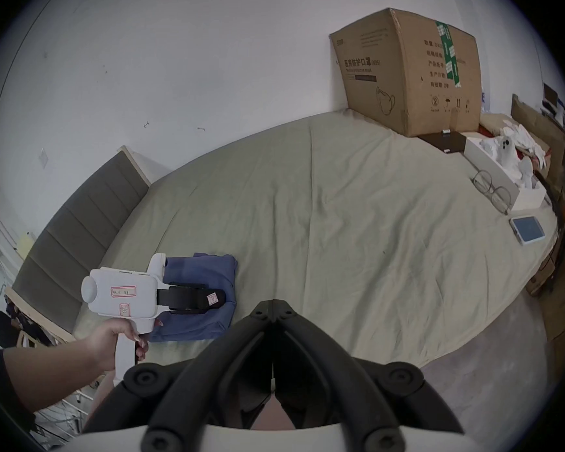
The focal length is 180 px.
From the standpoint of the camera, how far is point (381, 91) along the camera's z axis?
0.574m

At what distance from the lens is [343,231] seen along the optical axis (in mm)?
346

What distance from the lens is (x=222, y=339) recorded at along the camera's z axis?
68mm

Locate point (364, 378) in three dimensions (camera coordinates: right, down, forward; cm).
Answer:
(2.8, 5.0, 4.3)

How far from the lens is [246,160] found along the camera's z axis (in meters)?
0.743

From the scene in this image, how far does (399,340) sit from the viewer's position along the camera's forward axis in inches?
7.41

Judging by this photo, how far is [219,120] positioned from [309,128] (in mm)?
561

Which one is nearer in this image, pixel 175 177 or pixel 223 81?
pixel 223 81

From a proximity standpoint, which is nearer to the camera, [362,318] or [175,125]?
[362,318]

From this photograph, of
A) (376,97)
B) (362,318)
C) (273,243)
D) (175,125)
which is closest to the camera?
(362,318)

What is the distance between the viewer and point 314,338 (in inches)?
2.71

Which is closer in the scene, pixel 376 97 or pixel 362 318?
pixel 362 318

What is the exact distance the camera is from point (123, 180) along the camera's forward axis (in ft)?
2.880

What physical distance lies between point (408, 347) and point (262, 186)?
52.0 cm

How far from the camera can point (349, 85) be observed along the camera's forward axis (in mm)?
819

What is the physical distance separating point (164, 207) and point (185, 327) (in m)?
0.612

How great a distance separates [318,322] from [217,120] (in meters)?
1.156

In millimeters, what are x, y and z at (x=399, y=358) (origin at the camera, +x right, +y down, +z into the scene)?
(159, 174, 172)

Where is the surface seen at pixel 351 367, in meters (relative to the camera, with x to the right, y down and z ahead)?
(0.025, 0.049, 0.049)

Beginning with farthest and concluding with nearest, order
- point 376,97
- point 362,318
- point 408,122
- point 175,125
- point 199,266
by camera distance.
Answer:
point 175,125
point 376,97
point 408,122
point 199,266
point 362,318

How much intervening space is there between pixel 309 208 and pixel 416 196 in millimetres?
255

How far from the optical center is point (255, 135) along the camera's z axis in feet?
3.262

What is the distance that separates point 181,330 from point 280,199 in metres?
0.376
